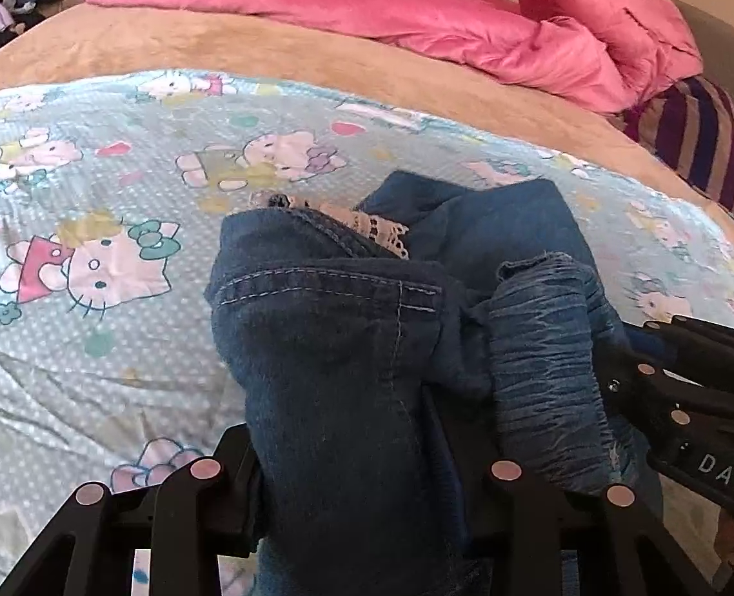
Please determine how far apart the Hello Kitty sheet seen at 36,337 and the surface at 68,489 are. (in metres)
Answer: 0.088 m.
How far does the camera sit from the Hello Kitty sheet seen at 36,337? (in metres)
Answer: 0.158 m.
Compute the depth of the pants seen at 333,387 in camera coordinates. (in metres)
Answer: 0.095 m.
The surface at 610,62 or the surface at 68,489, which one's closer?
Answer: The surface at 68,489.
